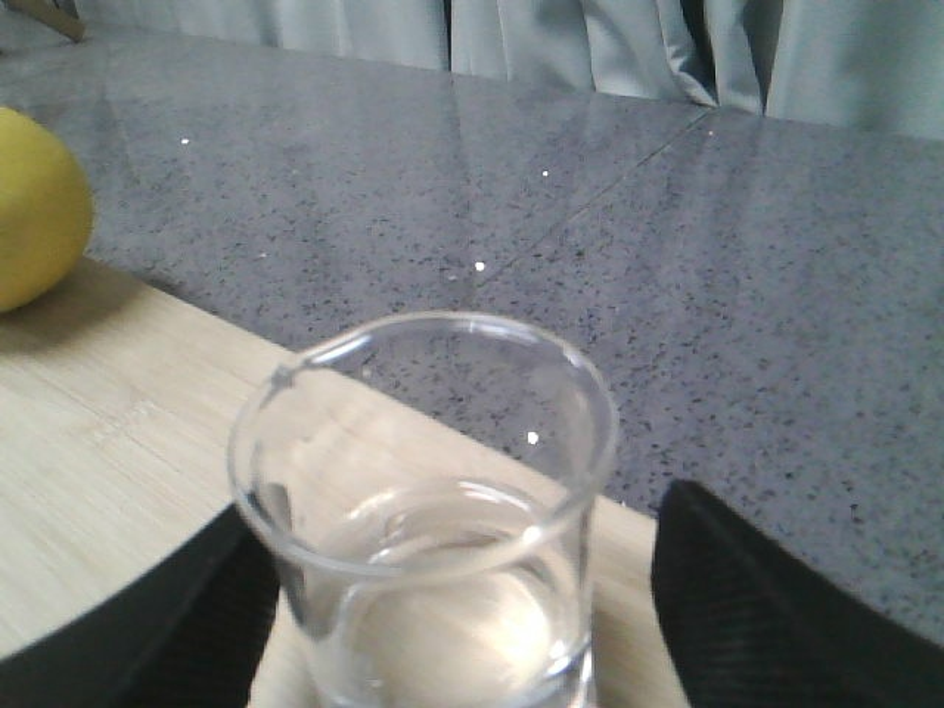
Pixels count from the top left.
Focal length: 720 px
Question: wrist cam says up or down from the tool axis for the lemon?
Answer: up

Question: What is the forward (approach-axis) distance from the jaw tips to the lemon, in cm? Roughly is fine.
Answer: 11 cm

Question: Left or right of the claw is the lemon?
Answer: left

